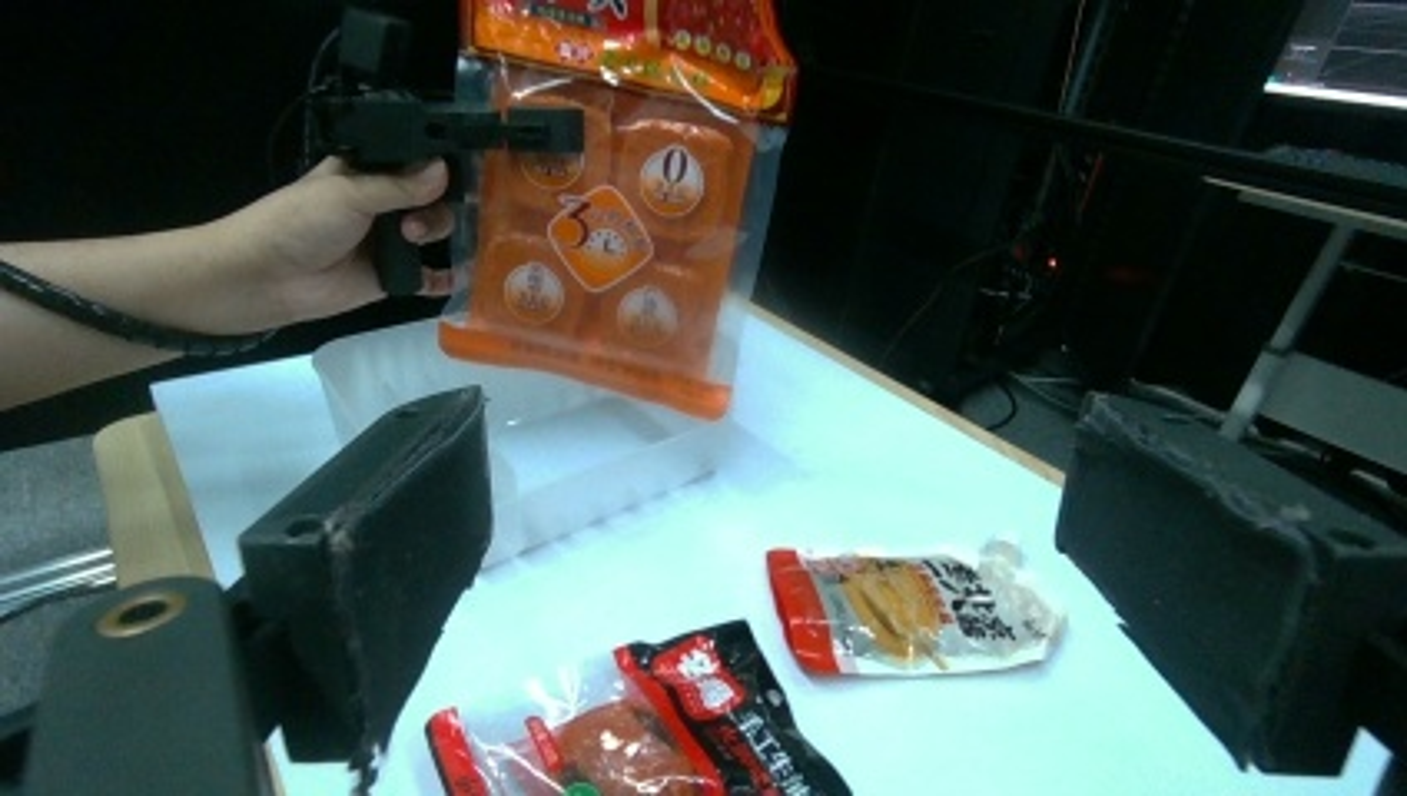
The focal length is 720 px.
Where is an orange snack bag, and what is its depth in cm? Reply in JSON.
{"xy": [612, 263], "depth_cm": 41.8}
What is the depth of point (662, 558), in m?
0.427
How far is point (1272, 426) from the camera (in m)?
1.754
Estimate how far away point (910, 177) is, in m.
1.596
